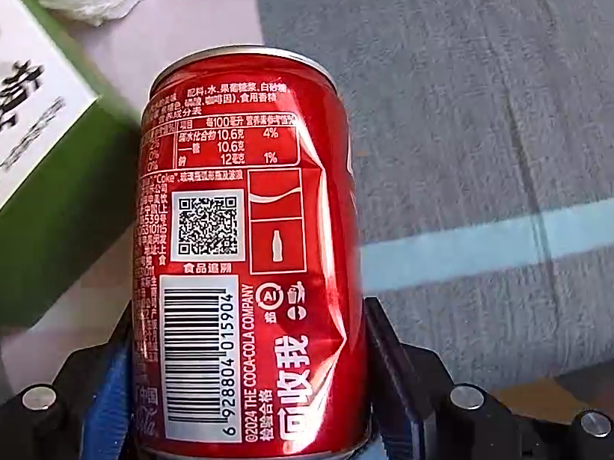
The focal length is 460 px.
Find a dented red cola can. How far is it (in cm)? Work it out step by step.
Location: (253, 237)
Edges: (133, 264), (357, 261)
Size in the image = sqrt((357 - 133)^2 + (264 - 261)^2) = 224 px
Actual size: about 4.7 cm
Depth = focal length * actual size / size in the image = 460 * 4.7 / 224 = 9.7 cm
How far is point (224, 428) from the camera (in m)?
0.075
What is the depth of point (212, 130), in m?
0.096
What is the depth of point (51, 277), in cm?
15.4
